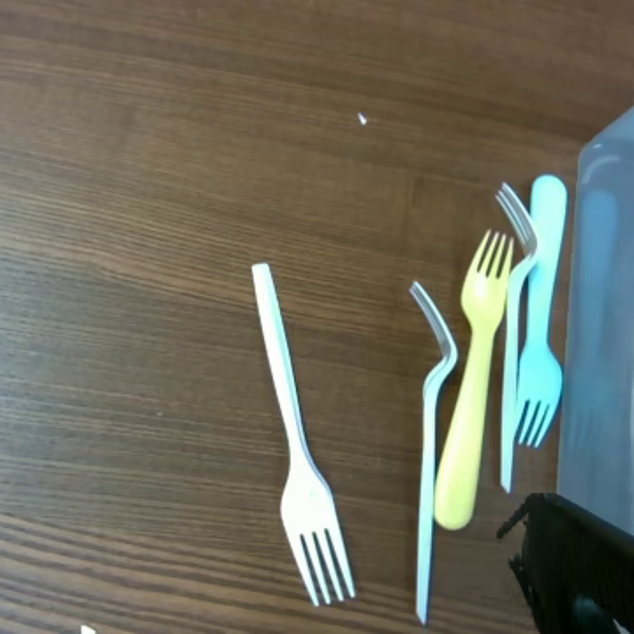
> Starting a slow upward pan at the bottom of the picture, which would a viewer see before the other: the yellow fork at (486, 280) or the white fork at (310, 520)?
the white fork
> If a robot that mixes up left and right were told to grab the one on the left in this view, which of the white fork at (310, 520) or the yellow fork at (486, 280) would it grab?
the yellow fork
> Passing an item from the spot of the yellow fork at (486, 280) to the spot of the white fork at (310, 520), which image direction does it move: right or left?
left
